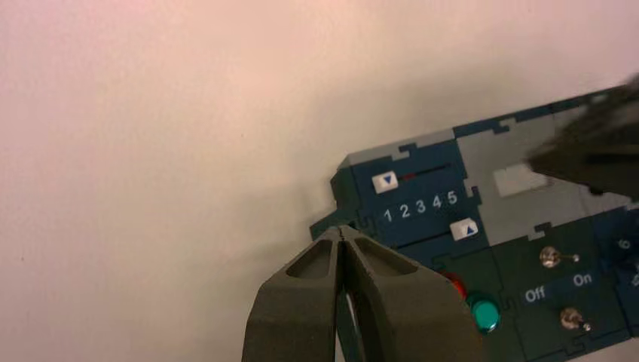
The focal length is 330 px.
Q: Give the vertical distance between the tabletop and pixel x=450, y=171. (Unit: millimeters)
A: 87
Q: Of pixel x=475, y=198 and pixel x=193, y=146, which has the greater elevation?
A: pixel x=475, y=198
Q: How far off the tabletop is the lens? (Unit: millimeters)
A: 362
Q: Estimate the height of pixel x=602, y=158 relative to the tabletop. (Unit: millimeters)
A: 198
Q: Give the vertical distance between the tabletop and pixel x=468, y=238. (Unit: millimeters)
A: 86
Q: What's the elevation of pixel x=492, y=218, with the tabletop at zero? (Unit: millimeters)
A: 86
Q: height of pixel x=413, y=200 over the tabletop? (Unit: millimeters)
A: 87
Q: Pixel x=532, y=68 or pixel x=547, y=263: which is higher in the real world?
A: pixel x=547, y=263
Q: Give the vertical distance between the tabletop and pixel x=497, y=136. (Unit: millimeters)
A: 86
